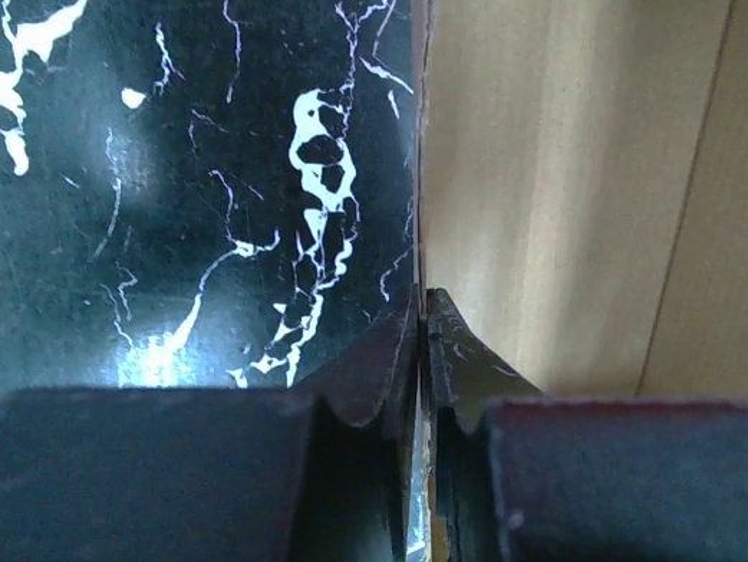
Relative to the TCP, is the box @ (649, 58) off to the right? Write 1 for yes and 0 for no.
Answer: 1
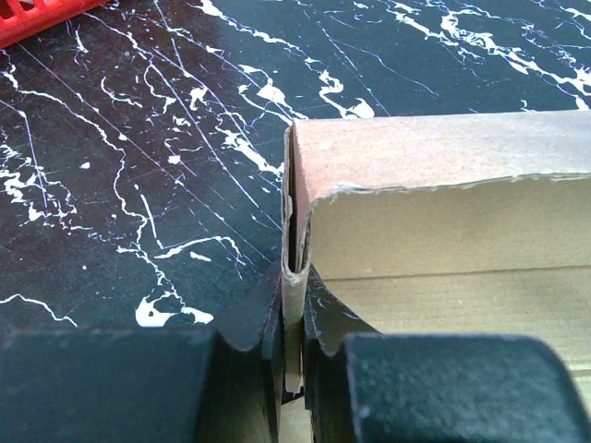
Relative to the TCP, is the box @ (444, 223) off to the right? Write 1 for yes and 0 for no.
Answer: 1
